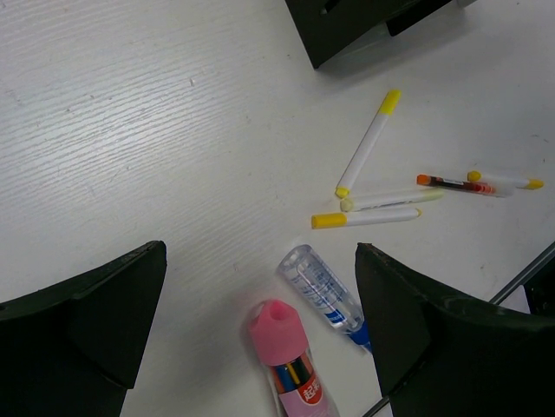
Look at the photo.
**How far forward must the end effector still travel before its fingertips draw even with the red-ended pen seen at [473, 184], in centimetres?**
18.3 centimetres

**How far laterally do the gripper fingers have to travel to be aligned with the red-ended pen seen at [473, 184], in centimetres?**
right by 23.1 centimetres

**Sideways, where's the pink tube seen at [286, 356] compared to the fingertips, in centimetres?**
right by 1.7 centimetres

